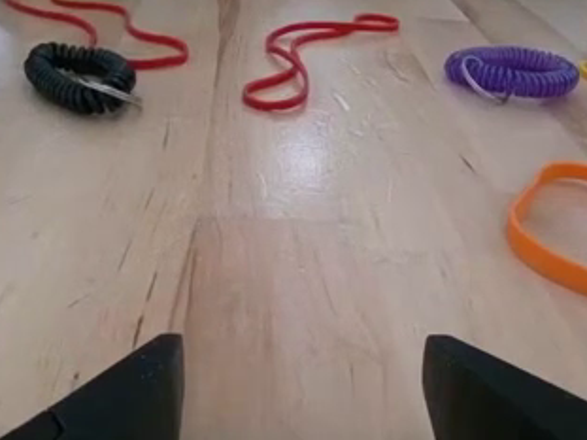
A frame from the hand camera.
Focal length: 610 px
From where the camera stands, is the spot at pixel (419, 240) or the spot at pixel (357, 178) closer? the spot at pixel (419, 240)
What's the as-the-crow-flies distance from the spot at pixel (497, 391) to the spot at pixel (357, 178)? approximately 0.120 m
Please identify which of the spot at pixel (570, 163) and the spot at pixel (291, 212) is nearest the camera. the spot at pixel (291, 212)
The spot at pixel (497, 391) — depth? approximately 0.081 m
From where this photo was taken, how far away is the spot at pixel (0, 153)? approximately 0.189 m
